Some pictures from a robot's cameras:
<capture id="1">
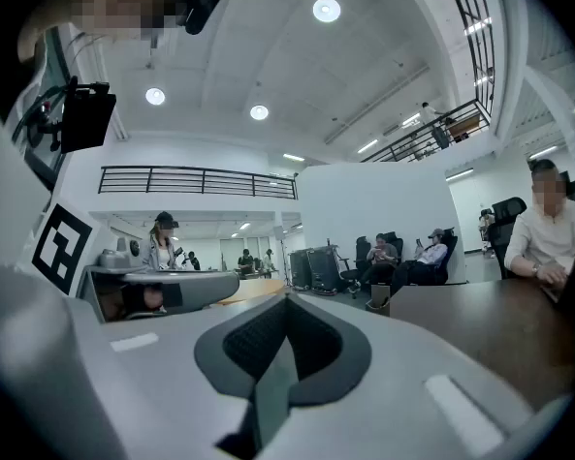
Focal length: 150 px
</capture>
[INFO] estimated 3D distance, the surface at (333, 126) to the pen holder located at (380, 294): 7.58 metres
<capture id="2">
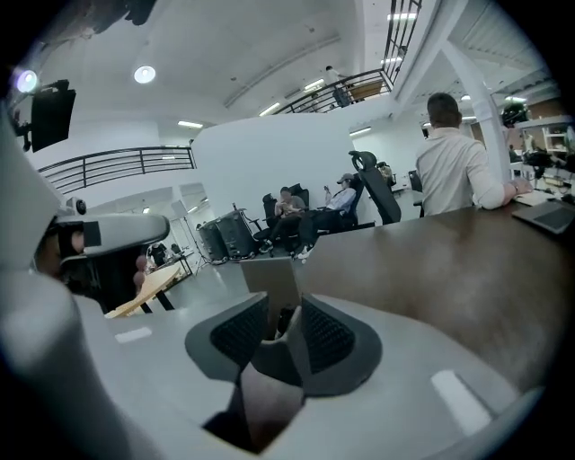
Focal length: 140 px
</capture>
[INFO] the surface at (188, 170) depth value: 3.52 metres
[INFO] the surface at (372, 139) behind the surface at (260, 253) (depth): 0.62 metres
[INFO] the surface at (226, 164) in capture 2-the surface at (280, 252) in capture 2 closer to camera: The surface at (280, 252) in capture 2
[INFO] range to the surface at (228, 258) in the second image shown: 3.29 metres
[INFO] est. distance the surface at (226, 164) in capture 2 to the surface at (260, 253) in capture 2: 2.37 metres
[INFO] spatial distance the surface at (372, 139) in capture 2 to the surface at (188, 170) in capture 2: 6.01 metres
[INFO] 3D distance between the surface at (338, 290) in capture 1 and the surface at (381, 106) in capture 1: 7.33 metres
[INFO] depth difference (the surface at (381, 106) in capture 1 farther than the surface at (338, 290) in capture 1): 1.23 metres
